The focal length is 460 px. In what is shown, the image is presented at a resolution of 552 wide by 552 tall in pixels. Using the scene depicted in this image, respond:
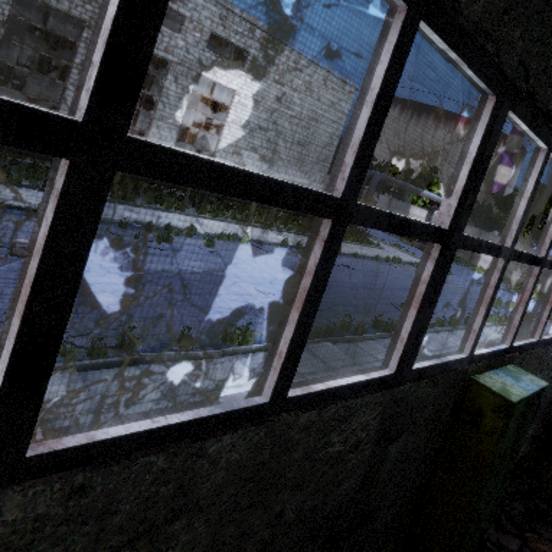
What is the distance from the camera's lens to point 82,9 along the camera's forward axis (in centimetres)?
2172

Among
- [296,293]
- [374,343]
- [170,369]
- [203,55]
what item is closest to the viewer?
[296,293]

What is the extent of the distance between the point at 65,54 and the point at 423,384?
42508 mm

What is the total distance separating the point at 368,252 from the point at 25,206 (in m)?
19.8

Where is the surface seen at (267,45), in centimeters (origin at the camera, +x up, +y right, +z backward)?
(1472, -50, -2815)

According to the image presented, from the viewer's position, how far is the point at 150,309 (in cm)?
1081

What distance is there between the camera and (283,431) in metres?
2.84

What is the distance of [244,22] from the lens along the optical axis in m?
26.6

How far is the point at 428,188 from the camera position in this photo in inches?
1986

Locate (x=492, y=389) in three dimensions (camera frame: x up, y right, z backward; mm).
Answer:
(-1149, 2213, -4588)

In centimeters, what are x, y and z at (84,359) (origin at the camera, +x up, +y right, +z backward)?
(-125, -295, -818)

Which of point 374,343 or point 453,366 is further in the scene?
point 374,343

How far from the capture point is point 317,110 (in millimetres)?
32913

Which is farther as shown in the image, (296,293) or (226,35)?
(226,35)

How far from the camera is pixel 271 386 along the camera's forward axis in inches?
106

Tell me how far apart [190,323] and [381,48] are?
9029 millimetres

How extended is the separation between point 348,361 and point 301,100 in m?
25.1

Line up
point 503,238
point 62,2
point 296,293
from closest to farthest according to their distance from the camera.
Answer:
point 296,293 → point 503,238 → point 62,2

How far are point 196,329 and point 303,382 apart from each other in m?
7.70

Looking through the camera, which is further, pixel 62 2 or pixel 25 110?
pixel 62 2

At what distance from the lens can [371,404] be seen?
346cm

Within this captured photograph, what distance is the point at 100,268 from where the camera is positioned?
40.1 feet

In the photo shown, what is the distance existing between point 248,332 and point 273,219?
1747 centimetres
